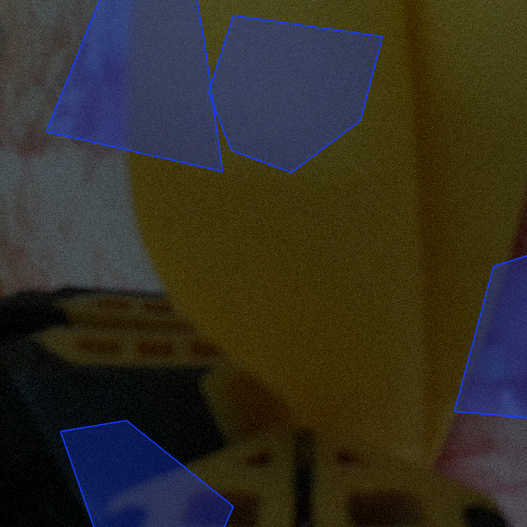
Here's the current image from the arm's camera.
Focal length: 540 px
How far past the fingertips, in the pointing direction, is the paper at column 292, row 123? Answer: Looking down the gripper's axis, the fingertips are behind the paper at column 292, row 123 by 2.1 cm.
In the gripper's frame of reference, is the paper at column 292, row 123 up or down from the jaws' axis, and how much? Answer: From the hand camera's perspective, the paper at column 292, row 123 is offset from the gripper centerline by 5.7 cm up.
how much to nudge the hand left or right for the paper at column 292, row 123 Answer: The arm's lateral step to align the jaws with the paper at column 292, row 123 is 0.5 cm to the left.
